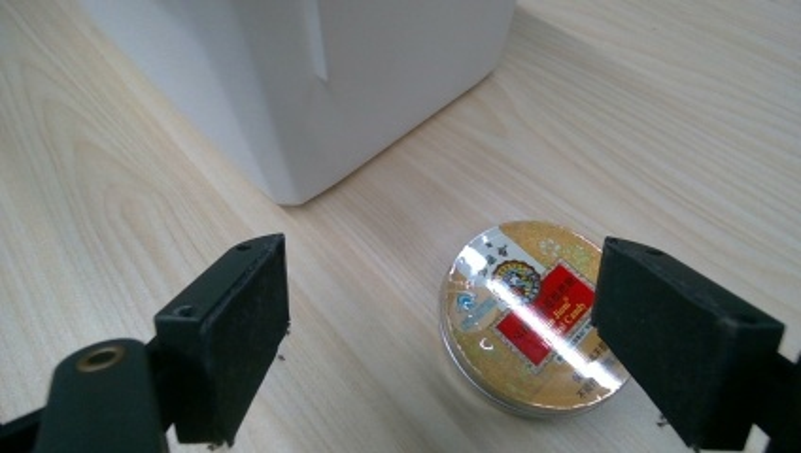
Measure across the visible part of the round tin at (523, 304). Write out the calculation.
Physical span ≈ 6.9 cm
Edge pixels: (505, 223), (549, 416)
Span in the image = √((549 − 505)² + (416 − 223)²) = 198 px
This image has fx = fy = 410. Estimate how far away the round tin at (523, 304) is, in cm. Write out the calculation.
Depth = focal length × physical span ÷ span in the image = 410 × 6.9 ÷ 198 = 14.3 cm
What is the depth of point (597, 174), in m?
0.207
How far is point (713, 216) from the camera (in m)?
0.195
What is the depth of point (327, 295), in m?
0.170
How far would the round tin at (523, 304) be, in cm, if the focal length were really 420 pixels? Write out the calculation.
Depth = focal length × physical span ÷ span in the image = 420 × 6.9 ÷ 198 = 14.6 cm
